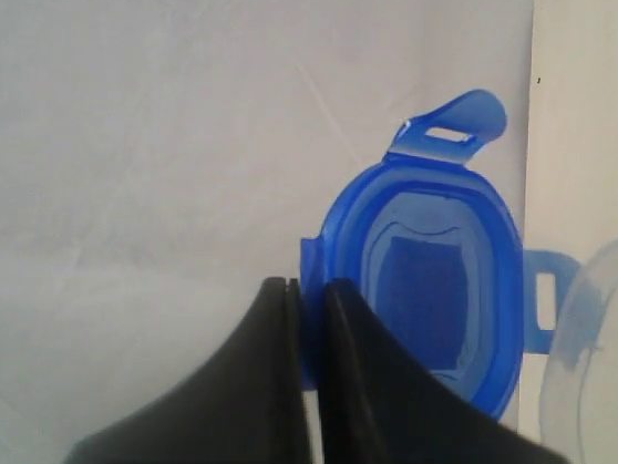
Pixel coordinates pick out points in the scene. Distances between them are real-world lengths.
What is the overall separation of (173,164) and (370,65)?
0.245 meters

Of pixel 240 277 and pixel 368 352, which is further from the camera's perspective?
pixel 240 277

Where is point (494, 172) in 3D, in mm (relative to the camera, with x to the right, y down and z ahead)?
(201, -65, 586)

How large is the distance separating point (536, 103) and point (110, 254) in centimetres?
47.0

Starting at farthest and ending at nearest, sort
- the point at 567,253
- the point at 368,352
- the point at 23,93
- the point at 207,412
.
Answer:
the point at 23,93, the point at 567,253, the point at 368,352, the point at 207,412

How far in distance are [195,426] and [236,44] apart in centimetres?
58.9

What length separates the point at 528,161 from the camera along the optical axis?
0.581 meters

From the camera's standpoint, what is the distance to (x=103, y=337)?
0.518 metres

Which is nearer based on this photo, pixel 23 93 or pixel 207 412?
pixel 207 412

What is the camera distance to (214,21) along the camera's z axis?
1.987 ft

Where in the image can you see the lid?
(441, 279)

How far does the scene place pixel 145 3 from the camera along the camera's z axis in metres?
0.603

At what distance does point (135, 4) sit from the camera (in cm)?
60.2

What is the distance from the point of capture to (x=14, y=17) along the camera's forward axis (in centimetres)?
58.6

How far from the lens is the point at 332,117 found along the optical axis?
1.932ft

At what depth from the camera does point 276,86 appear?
59.3cm

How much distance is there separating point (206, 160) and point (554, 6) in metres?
0.410

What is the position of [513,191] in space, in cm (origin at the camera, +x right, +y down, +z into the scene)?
(21.9, -4.4, 58.1)
